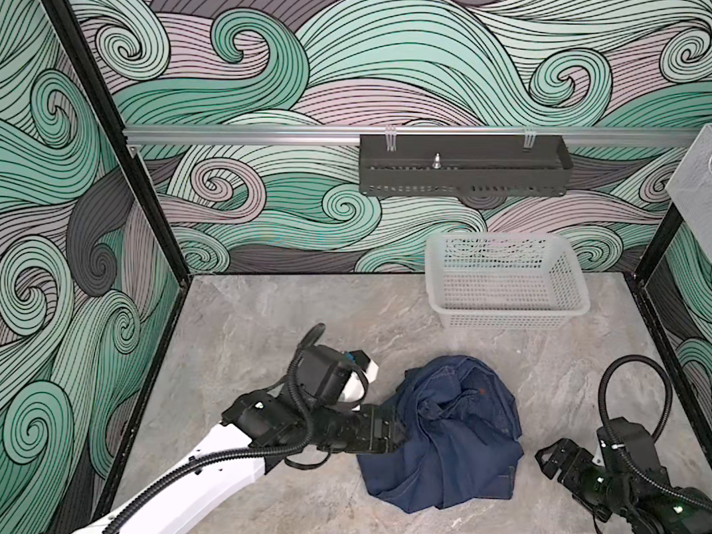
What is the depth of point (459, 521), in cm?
85.3
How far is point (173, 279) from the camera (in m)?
1.253
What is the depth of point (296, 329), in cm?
113.9
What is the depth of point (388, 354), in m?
1.088
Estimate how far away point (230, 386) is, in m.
1.037
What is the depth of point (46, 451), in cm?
79.1
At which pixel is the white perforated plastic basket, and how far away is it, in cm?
(475, 279), 123.9 cm
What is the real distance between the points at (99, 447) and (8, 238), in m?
0.429
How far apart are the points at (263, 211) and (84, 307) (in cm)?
43.4
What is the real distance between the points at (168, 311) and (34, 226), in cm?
47.2
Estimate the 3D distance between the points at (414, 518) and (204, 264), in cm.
84.0
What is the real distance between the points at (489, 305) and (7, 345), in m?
0.933
